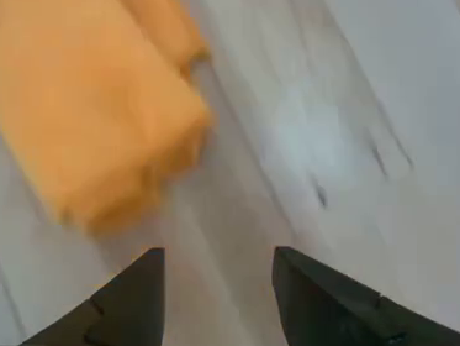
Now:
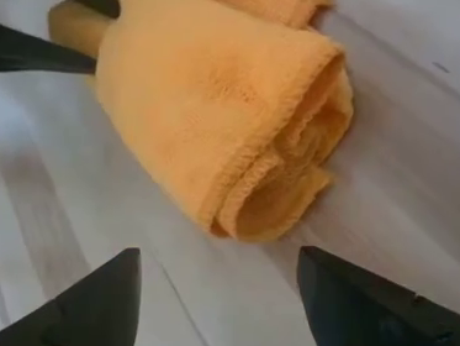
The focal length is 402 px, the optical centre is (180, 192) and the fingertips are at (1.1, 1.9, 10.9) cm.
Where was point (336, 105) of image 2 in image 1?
[189, 148]
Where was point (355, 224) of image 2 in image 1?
[166, 234]
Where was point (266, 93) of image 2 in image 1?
[148, 126]
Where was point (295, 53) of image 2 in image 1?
[178, 107]
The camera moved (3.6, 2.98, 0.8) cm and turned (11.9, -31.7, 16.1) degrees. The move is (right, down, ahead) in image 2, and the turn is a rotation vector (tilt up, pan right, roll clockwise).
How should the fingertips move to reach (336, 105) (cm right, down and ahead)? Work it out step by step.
In image 1: (189, 148)
Lens distortion: small
Corrected for the turn = (189, 148) rotated by (-11.9, 31.7, -16.1) degrees = (435, 196)
Shift in x = 435 - 336 = 99 px
Pixels from centre = 435 - 180 = 255 px
Depth = (focal length · move right - pixels from centre · move ahead) / shift = (402 · 3.6 - 255 · 0.8) / 99 = (1447.2 - 204) / 99 = 1243.2 / 99 = 12.6 cm
Right of the camera = (x - centre x) · depth / focal length = (336 - 180) · 12.6 / 402 = 4.9 cm
Down from the camera = (y - centre y) · depth / focal length = (105 - 192) · 12.6 / 402 = -2.7 cm
From the fingertips = (right, down, depth) - fingertips = (4.9, -2.7, 12.6) - (1.1, 1.9, 10.9) = (3.8, -4.6, 1.7) cm
Between the fingers? no
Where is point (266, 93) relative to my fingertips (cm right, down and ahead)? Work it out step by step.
In image 1: (148, 126)
Lens distortion: small
Corrected for the turn = (148, 126) rotated by (-11.9, 31.7, -16.1) degrees = (375, 187)
Shift in x = 375 - 266 = 109 px
Pixels from centre = 375 - 180 = 195 px
Depth = (focal length · move right - pixels from centre · move ahead) / shift = (402 · 3.6 - 195 · 0.8) / 109 = (1447.2 - 156) / 109 = 1291.2 / 109 = 11.8 cm
Right of the camera = (x - centre x) · depth / focal length = (266 - 180) · 11.8 / 402 = 2.5 cm
Down from the camera = (y - centre y) · depth / focal length = (93 - 192) · 11.8 / 402 = -2.9 cm
From the fingertips = (right, down, depth) - fingertips = (2.5, -2.9, 11.8) - (1.1, 1.9, 10.9) = (1.4, -4.8, 0.9) cm
Between the fingers? no
